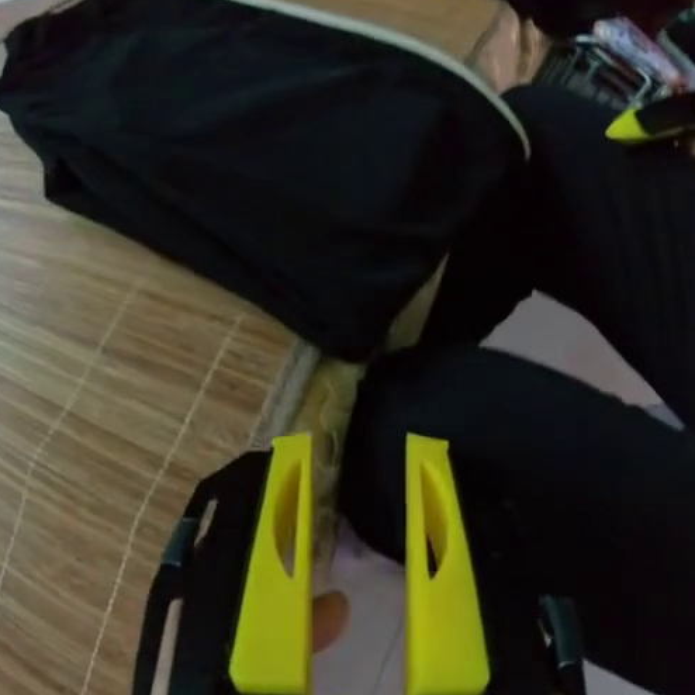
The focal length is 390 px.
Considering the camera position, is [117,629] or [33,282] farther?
[33,282]

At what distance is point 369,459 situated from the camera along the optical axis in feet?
0.76

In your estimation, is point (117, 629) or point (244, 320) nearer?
point (117, 629)

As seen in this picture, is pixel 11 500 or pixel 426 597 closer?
pixel 426 597

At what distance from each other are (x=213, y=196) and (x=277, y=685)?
24.8 cm

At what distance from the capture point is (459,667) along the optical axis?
0.168 feet

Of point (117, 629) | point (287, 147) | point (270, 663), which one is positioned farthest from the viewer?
point (287, 147)

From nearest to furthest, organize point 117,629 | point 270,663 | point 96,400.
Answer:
point 270,663 → point 117,629 → point 96,400

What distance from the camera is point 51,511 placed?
171 mm

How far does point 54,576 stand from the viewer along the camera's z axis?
15.6 cm

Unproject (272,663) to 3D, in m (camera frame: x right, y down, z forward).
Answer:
(-0.014, 0.052, 0.052)

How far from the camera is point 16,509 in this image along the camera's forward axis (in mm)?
168

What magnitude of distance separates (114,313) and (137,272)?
3.1cm

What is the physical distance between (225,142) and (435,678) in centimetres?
31.7

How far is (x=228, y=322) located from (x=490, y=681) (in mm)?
215

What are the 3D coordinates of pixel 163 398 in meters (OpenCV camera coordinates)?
(-0.101, 0.024, 0.205)

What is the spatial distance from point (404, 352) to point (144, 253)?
18.4cm

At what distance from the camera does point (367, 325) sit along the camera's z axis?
0.743 ft

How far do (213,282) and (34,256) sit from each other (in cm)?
14.9

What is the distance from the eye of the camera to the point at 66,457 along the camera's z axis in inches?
7.28

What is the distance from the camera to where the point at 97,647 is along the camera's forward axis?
14.2 cm

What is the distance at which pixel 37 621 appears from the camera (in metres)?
0.14

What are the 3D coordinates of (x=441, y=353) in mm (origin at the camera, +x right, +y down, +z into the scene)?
(59, 3, 250)
